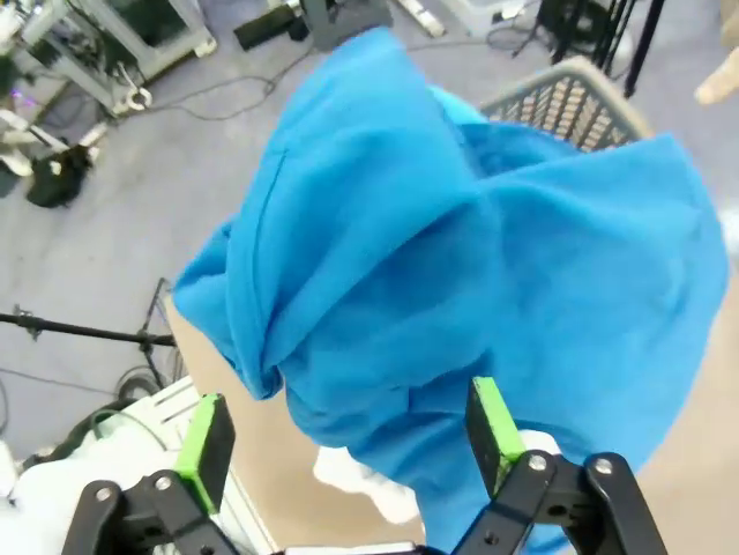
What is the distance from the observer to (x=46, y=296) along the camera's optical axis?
62.27 inches

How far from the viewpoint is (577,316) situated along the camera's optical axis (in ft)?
0.518

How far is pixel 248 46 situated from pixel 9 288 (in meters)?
1.775

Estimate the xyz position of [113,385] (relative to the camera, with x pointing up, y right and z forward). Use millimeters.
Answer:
(-387, -1031, 1437)

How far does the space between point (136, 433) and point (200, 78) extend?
1637 millimetres

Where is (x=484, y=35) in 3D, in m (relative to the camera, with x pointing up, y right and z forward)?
(1.015, 0.458, 1.418)

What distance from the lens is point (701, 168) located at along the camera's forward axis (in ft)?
3.899

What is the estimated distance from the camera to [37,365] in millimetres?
1546

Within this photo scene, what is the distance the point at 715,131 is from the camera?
1.195m

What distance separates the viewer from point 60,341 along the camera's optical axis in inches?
60.33

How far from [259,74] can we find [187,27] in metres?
0.467

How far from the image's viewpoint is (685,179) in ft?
0.485

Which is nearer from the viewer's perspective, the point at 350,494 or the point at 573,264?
the point at 573,264

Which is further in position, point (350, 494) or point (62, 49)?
point (62, 49)

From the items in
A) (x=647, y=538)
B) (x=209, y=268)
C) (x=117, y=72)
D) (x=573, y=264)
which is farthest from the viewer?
(x=117, y=72)

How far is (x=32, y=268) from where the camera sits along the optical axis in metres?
1.634

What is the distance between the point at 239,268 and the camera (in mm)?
135

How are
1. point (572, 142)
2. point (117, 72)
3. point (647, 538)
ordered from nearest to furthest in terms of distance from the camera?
point (647, 538)
point (572, 142)
point (117, 72)

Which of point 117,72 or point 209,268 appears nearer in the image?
point 209,268

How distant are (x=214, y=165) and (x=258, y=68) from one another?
0.479m

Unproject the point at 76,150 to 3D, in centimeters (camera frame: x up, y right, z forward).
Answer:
(65.8, -139.5, 156.9)

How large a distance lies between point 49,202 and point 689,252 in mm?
2294

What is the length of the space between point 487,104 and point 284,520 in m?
0.432
